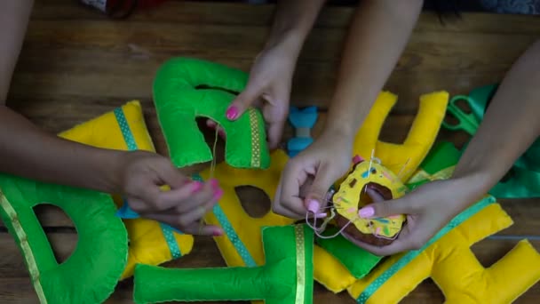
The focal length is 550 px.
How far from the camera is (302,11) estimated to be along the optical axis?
94cm

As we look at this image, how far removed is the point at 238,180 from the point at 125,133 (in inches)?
7.7

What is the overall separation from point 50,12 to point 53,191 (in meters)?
0.39

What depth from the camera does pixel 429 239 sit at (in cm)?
82

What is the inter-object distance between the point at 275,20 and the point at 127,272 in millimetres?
500

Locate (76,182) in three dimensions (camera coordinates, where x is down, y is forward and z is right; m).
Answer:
(0.04, 0.77, -0.27)

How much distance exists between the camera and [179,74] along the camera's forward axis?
89 cm

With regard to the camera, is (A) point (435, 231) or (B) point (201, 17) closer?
(A) point (435, 231)

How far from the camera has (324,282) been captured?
2.72ft

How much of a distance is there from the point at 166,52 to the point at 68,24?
187mm

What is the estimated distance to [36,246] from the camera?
31.4 inches

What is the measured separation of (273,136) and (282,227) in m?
0.16

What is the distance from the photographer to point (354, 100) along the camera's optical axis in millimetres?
873

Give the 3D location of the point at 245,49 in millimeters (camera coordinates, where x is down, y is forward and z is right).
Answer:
(-192, 1034, -46)

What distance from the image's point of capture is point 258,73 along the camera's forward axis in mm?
867

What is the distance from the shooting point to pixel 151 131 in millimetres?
949

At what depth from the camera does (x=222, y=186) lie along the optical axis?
2.86 feet

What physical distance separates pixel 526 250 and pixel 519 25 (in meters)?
0.49

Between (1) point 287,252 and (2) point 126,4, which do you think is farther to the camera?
(2) point 126,4

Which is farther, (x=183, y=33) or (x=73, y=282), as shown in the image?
(x=183, y=33)

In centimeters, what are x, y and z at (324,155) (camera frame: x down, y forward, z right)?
(0, 80, 8)
